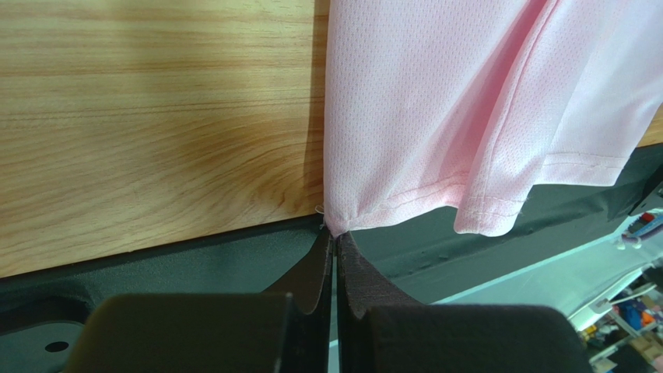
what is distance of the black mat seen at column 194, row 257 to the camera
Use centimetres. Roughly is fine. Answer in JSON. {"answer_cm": 13}
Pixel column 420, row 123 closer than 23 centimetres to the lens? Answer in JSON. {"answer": true}
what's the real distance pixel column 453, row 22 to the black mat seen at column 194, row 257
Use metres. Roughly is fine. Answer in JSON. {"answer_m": 0.12}
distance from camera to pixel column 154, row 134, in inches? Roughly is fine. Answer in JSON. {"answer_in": 4}
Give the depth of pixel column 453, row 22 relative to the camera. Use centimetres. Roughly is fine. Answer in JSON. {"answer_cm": 11}
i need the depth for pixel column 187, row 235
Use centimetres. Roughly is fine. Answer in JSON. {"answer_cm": 12}
